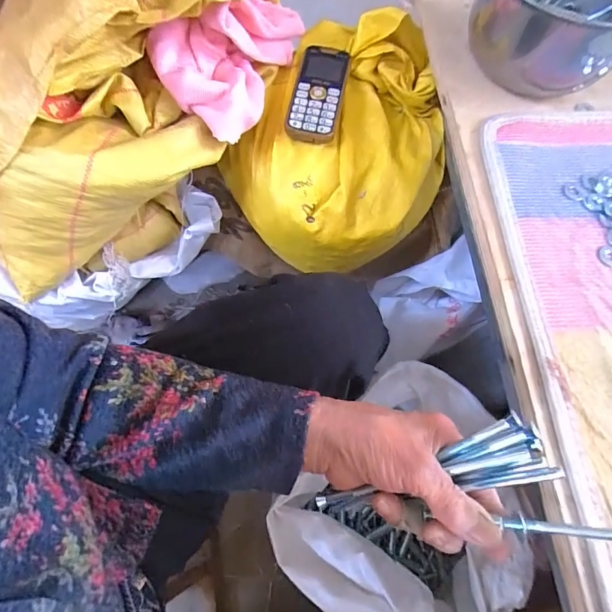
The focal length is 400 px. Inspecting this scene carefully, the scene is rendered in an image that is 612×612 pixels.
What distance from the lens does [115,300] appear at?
1.754ft

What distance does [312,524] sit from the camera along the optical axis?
425 millimetres

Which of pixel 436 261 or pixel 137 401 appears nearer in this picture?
pixel 137 401

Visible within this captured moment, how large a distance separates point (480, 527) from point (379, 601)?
0.723ft

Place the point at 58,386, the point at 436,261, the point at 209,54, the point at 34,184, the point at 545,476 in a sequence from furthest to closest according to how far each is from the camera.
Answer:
the point at 436,261 > the point at 209,54 > the point at 34,184 > the point at 58,386 > the point at 545,476

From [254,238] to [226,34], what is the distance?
0.797 ft

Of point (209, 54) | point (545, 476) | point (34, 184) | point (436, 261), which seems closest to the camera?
point (545, 476)

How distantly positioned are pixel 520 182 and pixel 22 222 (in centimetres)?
51.1

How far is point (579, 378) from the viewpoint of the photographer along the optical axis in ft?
1.030

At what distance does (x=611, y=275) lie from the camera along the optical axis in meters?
0.352

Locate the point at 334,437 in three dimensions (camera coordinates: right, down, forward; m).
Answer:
(0.018, 0.086, 0.269)

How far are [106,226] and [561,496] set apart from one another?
19.73 inches

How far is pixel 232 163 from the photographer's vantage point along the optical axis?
48.0 cm

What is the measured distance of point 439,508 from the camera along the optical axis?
252 mm

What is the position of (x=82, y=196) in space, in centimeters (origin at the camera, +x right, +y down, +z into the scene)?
(-23.0, -11.3, 40.8)

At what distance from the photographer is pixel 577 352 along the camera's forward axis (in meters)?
0.322

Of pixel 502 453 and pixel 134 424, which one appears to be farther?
pixel 134 424

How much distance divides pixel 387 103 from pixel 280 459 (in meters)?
0.471

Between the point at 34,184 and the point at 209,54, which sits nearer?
the point at 34,184

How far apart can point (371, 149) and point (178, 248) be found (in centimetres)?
29.1

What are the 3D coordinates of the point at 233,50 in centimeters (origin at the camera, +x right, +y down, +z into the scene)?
(-8.3, -29.1, 45.1)

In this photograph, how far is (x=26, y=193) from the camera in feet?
1.319

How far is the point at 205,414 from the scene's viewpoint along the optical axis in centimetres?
28.8
